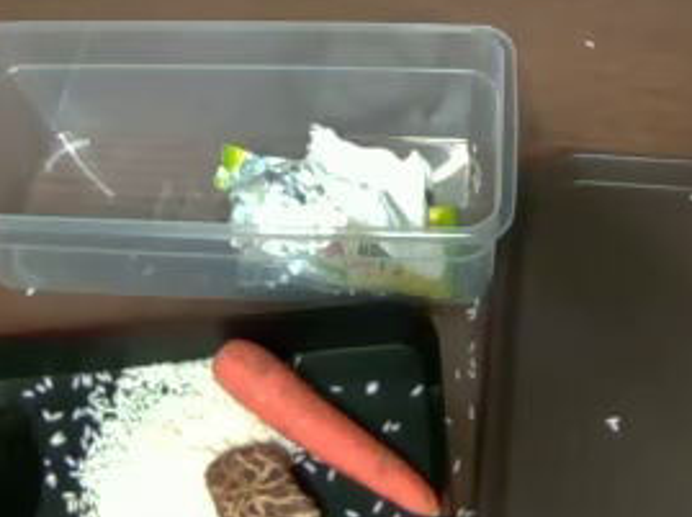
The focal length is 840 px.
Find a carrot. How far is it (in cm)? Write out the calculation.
Pixel: (255, 376)
Edges: (220, 350), (426, 516)
Apparent span = sqrt((426 - 220)^2 + (516 - 350)^2) = 265 px
Real span ≈ 13.2 cm
Distance = focal length * real span / apparent span = 840 * 13.2 / 265 = 41.8 cm
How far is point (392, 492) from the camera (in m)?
0.40
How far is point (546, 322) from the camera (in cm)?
46.0
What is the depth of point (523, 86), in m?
0.56
